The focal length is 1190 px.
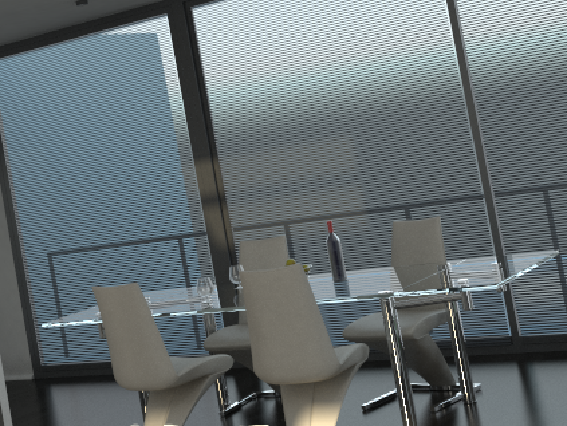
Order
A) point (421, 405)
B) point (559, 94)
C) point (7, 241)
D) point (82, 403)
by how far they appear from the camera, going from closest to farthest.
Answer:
1. point (421, 405)
2. point (559, 94)
3. point (82, 403)
4. point (7, 241)

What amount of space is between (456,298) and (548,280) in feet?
5.92

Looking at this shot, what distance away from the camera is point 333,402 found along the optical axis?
5.88 m

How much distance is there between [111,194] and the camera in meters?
9.00

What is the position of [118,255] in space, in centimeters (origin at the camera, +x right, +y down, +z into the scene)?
(-126, 33, 905)

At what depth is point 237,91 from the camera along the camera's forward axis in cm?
836

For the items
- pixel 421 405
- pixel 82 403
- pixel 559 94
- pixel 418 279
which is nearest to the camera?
pixel 418 279

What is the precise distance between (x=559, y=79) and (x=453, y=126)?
2.38 ft

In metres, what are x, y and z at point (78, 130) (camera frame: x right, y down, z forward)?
(-1.58, -0.63, 9.08)

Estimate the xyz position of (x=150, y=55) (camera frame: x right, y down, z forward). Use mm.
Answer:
(-968, -1152, 8628)

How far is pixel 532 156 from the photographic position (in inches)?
292

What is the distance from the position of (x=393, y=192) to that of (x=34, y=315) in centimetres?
331

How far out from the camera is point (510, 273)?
576 cm

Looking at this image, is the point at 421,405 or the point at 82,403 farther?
the point at 82,403

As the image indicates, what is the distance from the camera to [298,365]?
572 cm

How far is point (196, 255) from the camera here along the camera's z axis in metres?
8.68

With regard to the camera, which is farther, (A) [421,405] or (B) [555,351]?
(B) [555,351]

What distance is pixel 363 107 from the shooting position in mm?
7921

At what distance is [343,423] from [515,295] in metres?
1.65

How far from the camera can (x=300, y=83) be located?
26.6 feet

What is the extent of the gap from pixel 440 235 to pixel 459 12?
5.01ft

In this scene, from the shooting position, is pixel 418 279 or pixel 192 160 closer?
pixel 418 279

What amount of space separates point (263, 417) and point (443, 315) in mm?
1195
